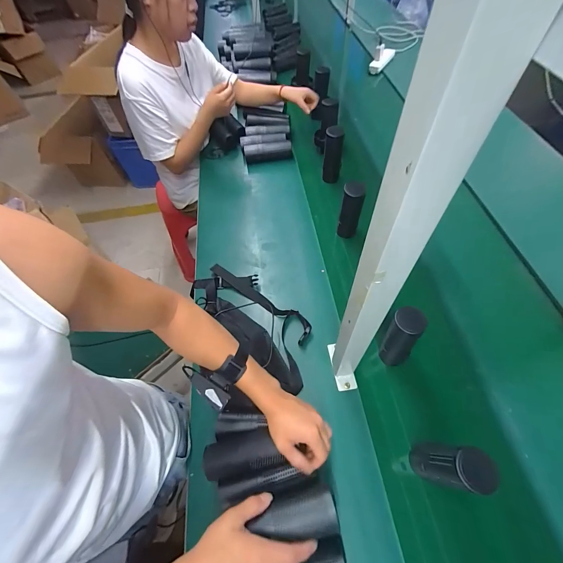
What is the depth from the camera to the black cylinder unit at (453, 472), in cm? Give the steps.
Edge pixels: (408, 454), (499, 478)
Actual span across the line of sight ≈ 14.6 cm
Apparent span = √((499 - 408)² + (478 - 454)²) = 94 px
Focal length ≈ 280 px
Depth = focal length × actual span / apparent span = 280 × 14.6 / 94 = 43.5 cm
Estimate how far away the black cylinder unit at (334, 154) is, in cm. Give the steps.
Edge pixels: (336, 125), (329, 183)
Actual span across the line of sight ≈ 17.8 cm
Apparent span = √((336 - 329)² + (183 - 125)²) = 58 px
Depth = focal length × actual span / apparent span = 280 × 17.8 / 58 = 85.9 cm
